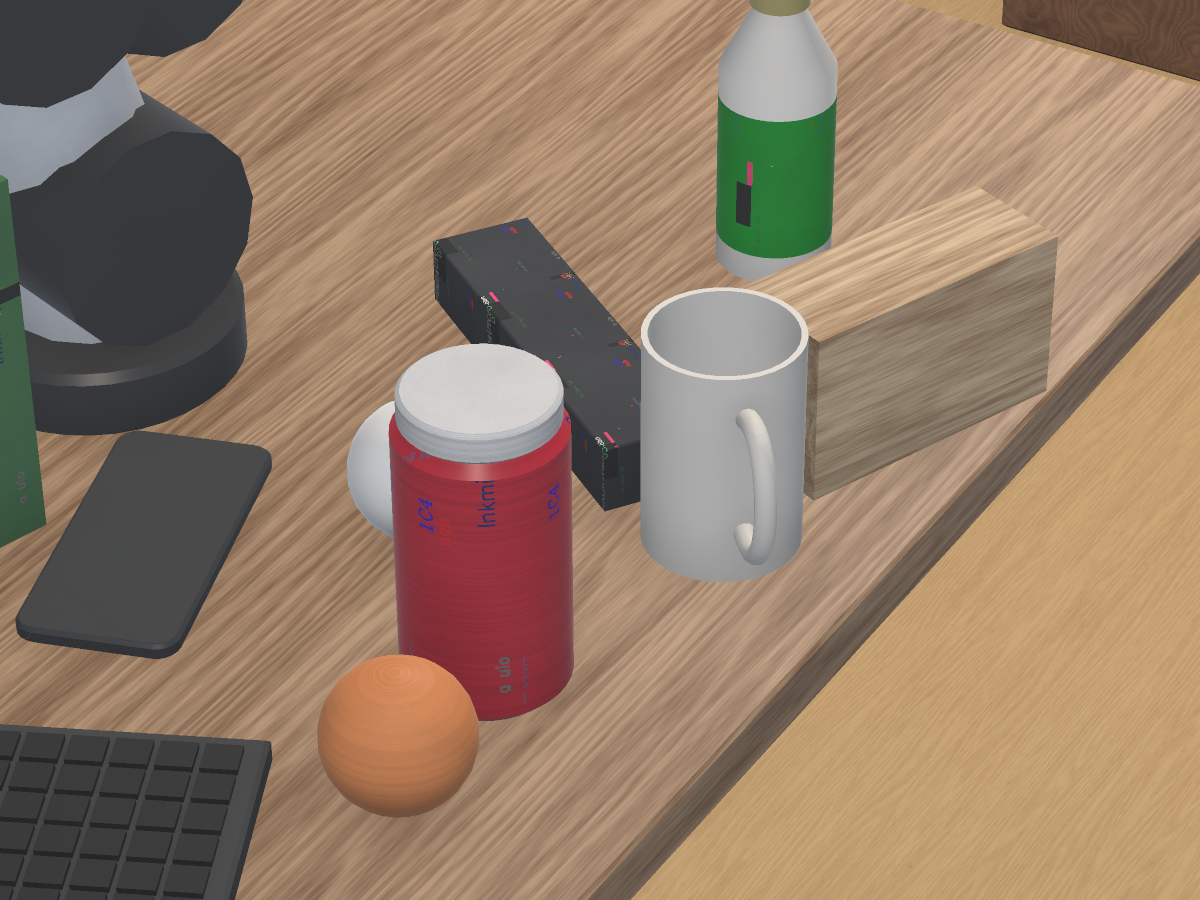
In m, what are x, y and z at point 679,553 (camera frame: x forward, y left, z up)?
(1.681, -0.036, -0.046)

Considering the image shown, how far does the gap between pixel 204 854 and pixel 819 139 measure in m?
0.532

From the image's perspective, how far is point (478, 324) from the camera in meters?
1.822

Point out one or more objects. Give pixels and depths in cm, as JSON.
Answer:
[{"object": "phone", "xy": [145, 545], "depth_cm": 169.4}, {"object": "block", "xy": [919, 332], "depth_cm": 172.4}]

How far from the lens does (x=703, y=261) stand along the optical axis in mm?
1901

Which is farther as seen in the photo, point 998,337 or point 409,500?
point 998,337

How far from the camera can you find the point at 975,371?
69.44 inches

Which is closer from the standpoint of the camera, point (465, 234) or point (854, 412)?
point (854, 412)

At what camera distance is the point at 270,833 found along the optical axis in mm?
1546

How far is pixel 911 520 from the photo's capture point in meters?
1.720

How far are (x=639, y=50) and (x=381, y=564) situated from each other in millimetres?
486

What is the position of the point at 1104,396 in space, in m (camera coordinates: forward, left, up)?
(3.102, -0.417, 0.044)

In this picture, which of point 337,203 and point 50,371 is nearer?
point 50,371

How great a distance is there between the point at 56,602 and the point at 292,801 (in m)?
0.169

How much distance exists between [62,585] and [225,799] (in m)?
0.178

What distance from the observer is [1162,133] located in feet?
6.571

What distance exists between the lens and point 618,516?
172.4 cm

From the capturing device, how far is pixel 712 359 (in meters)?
1.698
